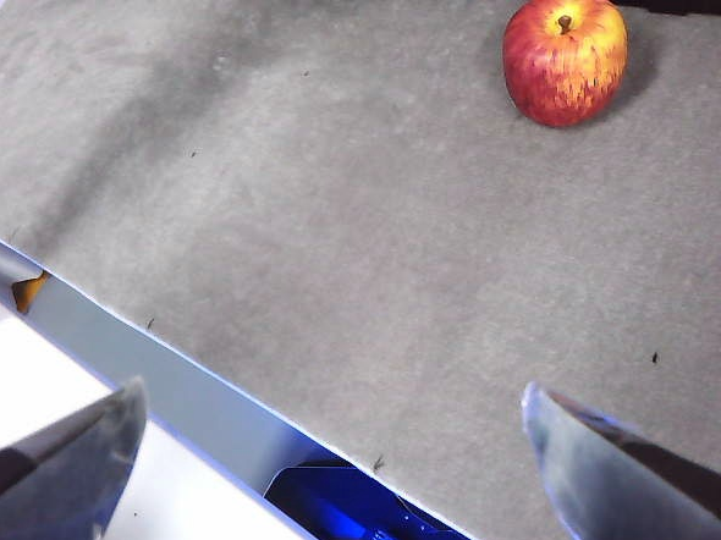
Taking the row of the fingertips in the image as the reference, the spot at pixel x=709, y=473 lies below it.
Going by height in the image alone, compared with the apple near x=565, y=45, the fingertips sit lower.
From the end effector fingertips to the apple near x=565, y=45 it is 10.6 inches.
